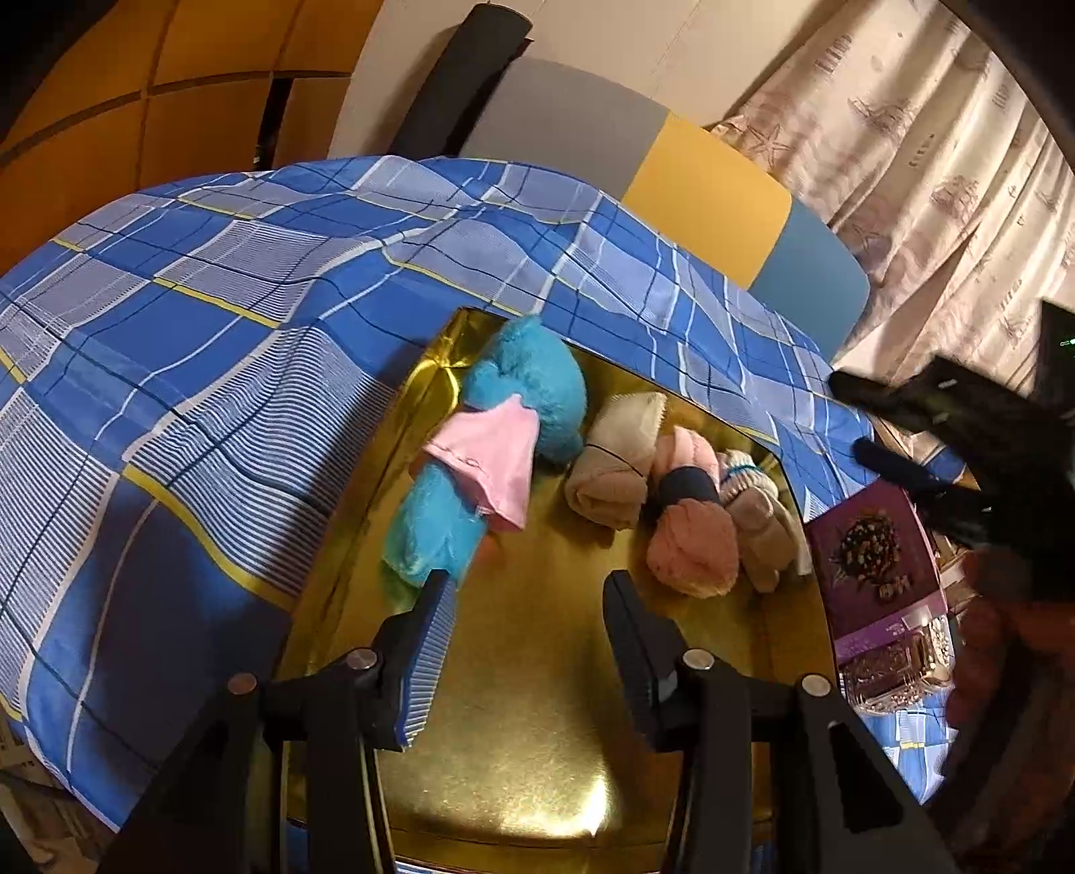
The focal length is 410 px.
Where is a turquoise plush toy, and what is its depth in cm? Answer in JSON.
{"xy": [525, 397], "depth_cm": 20.6}
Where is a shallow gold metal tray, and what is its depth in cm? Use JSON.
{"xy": [538, 740], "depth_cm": 15.6}
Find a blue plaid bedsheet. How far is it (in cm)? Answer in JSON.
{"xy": [202, 337], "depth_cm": 21.0}
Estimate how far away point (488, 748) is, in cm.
14.6
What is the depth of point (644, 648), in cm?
8.1
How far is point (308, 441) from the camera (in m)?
0.198
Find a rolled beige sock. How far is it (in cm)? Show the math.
Pixel: (615, 464)
Opposite edges: (585, 443), (650, 467)
Size in pixels = √((650 − 585)² + (467 − 443)²) = 69 px
Real size ≈ 4.4 cm
Depth = focal length × real size / size in pixels = 410 × 4.4 / 69 = 26.1 cm
